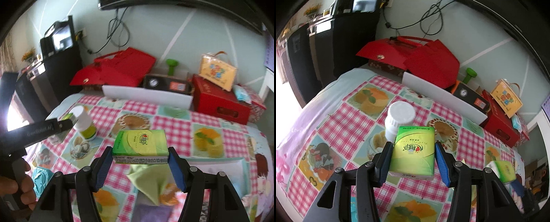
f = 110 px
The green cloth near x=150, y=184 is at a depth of 6.9 inches.
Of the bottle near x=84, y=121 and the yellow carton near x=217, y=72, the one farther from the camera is the yellow carton.
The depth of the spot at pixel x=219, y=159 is 7.6 inches.
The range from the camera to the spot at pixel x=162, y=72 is 24.0 inches.
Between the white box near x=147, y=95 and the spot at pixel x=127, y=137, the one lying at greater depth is the white box near x=147, y=95.
